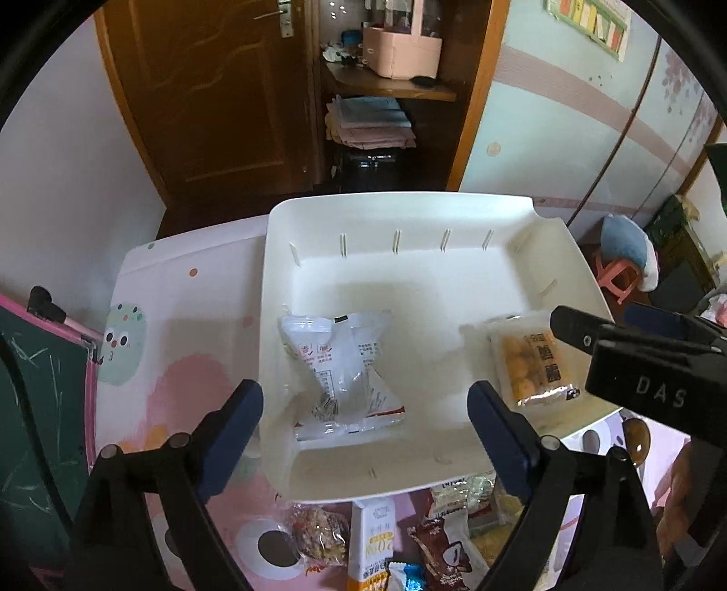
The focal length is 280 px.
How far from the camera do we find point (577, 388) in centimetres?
20.4

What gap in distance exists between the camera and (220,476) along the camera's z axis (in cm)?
6.9

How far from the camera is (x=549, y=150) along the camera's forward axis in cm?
68.1

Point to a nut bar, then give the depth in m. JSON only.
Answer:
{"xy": [318, 537], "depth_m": 0.164}

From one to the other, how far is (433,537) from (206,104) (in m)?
1.42

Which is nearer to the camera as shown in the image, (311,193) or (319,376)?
(319,376)

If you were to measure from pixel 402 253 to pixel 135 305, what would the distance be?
0.36 meters

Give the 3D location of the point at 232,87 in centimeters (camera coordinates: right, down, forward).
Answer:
(-52.1, -89.4, 77.3)

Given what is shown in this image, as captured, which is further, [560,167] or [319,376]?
[560,167]

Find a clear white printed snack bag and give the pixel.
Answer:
(346, 368)

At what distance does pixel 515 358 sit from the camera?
0.762ft

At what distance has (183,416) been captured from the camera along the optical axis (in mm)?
229

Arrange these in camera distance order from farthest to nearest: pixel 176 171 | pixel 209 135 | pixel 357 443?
pixel 176 171 > pixel 209 135 > pixel 357 443

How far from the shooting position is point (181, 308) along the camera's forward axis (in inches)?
11.24

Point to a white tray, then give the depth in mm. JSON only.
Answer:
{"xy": [400, 214], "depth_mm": 275}

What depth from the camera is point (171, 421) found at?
0.23 m

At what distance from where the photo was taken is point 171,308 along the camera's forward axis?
0.935 feet

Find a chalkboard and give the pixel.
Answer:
(41, 409)

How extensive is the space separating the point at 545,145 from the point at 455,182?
37.2cm

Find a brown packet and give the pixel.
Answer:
(445, 550)

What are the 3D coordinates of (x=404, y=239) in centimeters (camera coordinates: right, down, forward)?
(4.9, -7.7, 30.8)

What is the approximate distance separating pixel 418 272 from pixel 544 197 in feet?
3.23
